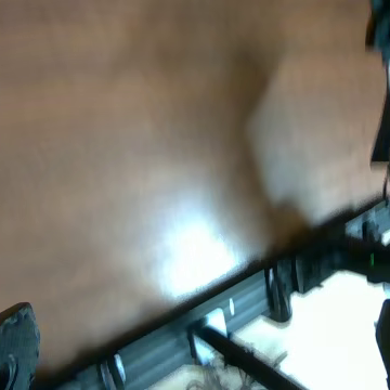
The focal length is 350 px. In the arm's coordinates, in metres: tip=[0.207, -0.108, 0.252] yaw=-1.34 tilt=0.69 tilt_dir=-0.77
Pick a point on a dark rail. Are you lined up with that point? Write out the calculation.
Dark rail: pixel (157, 351)
Where the gripper would land if lowered vertically: (38, 205)
Gap right in the image: about 0.114 m
Gap up in the image: about -0.174 m
Image right, in the arm's axes = (cos(yaw), sin(yaw)) = (cos(-1.34), sin(-1.34)) = (0.229, -0.973)
Image up, in the arm's axes = (-sin(yaw), cos(yaw)) = (0.973, 0.229)
Move = gap right * image right + gap up * image up = 0.114 * (0.229, -0.973) + (-0.174) * (0.973, 0.229) = (-0.143, -0.151) m
New position = tip + move = (0.207, -0.108) + (-0.143, -0.151) = (0.064, -0.259) m
Length of the move = sqrt((-0.143)^2 + (-0.151)^2) = 0.208 m
Lined up (within 0.02 m)? 0.208 >= 0.02, so no
